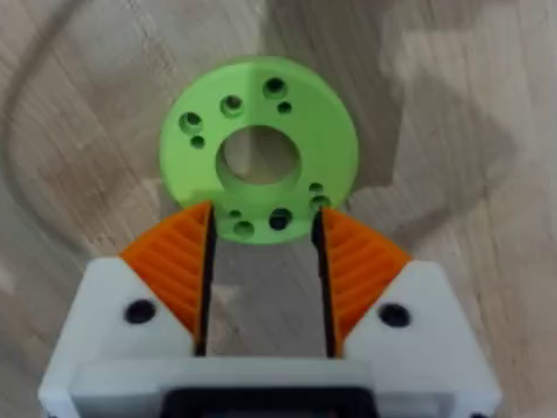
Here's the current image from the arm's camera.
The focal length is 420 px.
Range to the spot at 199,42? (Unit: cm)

18.0 cm

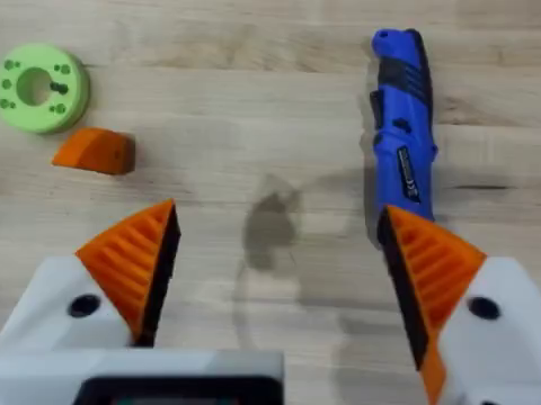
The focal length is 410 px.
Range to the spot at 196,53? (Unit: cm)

40.7 cm

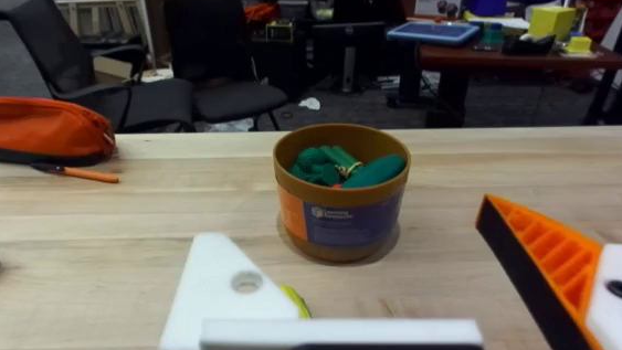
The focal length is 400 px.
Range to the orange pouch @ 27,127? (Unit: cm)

55.4 cm

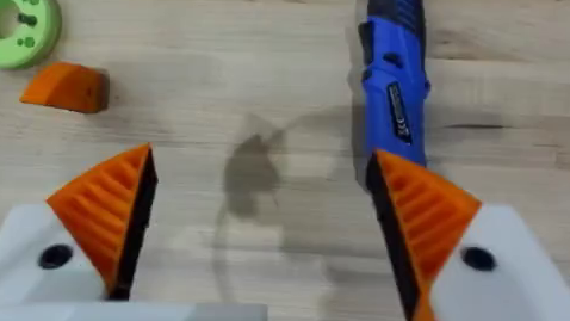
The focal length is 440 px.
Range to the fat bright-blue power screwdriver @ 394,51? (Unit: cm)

35.5 cm

